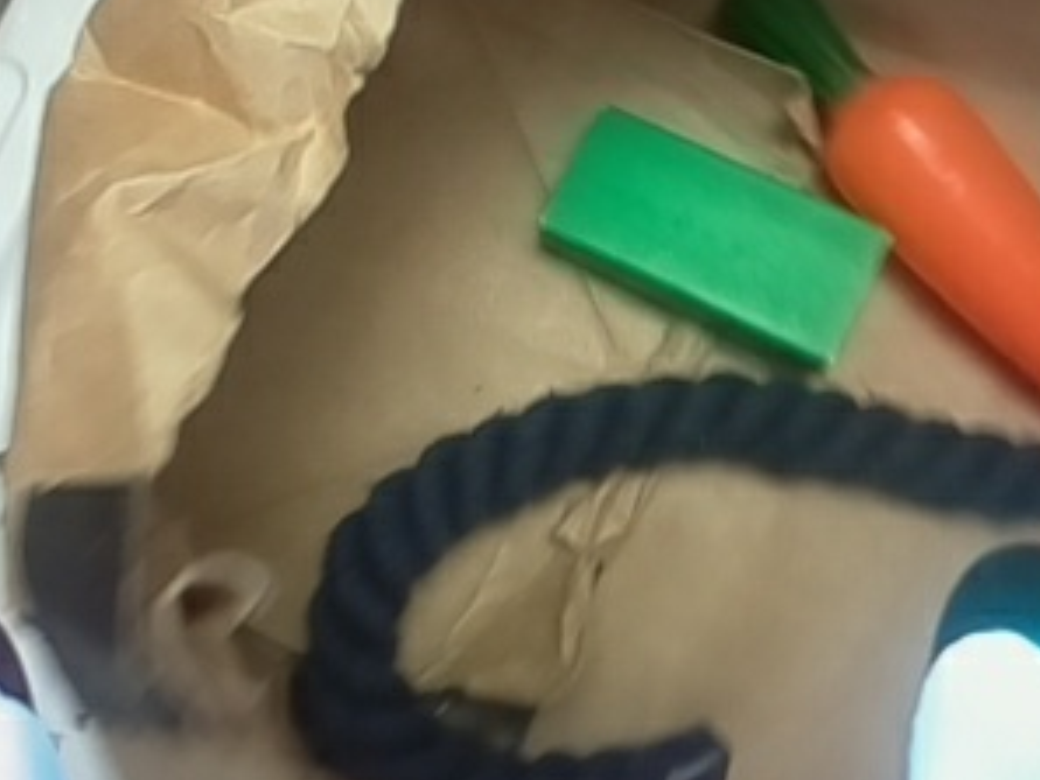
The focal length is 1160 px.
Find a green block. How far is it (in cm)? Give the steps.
Location: (667, 218)
Edge pixels: (566, 173), (860, 306)
Size in pixels = √((860 - 566)² + (306 - 173)²) = 323 px
True size ≈ 5.9 cm
Distance = focal length · true size / size in pixels = 1160 · 5.9 / 323 = 21.2 cm
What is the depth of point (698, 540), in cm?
22.2
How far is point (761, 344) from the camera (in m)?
0.22
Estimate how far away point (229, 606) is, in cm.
11.2
